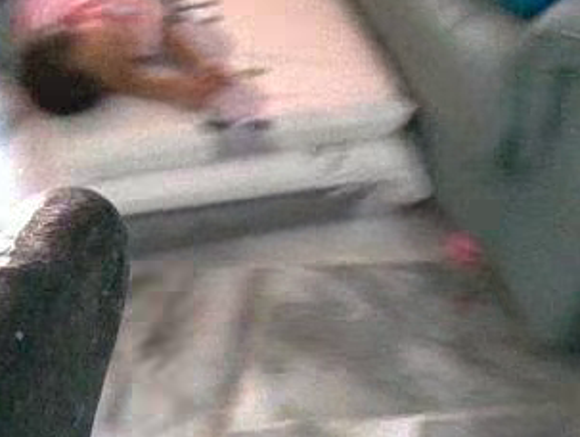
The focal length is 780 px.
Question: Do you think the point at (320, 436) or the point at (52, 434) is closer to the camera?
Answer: the point at (52, 434)

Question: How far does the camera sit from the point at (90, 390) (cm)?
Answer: 8.8 centimeters

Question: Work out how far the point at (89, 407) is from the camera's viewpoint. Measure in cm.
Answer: 8.8 centimeters

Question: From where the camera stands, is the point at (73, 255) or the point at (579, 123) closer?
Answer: the point at (73, 255)

